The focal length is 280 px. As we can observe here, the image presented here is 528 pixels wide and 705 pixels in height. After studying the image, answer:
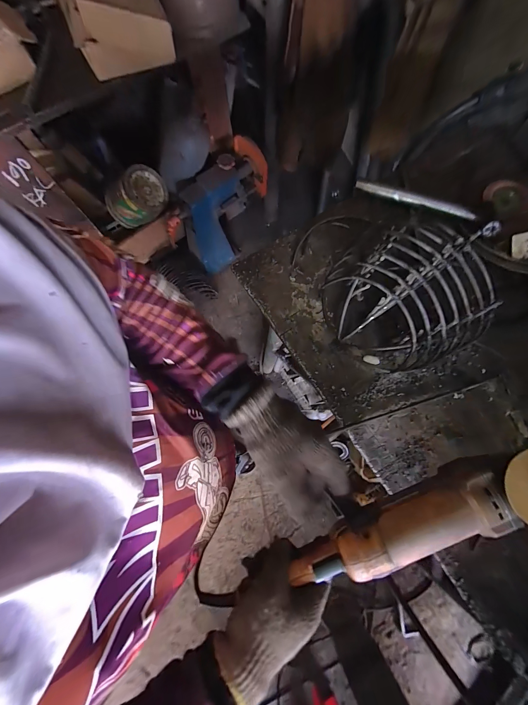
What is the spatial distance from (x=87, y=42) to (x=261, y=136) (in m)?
0.608

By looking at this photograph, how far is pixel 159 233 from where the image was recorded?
127.7cm

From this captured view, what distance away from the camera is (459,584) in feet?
1.230

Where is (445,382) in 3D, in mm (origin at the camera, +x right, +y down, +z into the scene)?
(286, 47, 445)

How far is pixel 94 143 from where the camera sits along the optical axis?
4.213 ft

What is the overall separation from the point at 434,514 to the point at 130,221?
133.6 cm

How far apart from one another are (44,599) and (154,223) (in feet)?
4.393

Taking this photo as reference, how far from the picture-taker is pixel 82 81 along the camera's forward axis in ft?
2.356

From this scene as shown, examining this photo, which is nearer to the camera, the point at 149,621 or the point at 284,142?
the point at 149,621

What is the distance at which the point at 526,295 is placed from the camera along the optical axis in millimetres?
464

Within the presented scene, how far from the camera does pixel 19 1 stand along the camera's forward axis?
2.592ft

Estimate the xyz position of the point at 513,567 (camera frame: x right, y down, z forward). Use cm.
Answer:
(33.9, 29.1, 38.3)

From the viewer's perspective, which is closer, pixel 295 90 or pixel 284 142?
pixel 295 90

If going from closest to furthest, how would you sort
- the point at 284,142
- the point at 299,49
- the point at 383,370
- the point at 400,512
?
the point at 400,512, the point at 383,370, the point at 299,49, the point at 284,142

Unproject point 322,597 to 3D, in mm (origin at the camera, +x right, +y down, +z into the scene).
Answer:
(66, 275, 317)

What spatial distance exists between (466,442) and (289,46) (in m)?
0.993

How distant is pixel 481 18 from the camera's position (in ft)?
2.206

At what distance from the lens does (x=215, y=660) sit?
0.892 feet

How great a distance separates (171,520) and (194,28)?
1.156m

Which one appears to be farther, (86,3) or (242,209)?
(242,209)

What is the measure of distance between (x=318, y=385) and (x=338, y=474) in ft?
0.486

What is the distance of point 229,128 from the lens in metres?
1.119

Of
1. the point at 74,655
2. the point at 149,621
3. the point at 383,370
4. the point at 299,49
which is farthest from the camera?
the point at 299,49
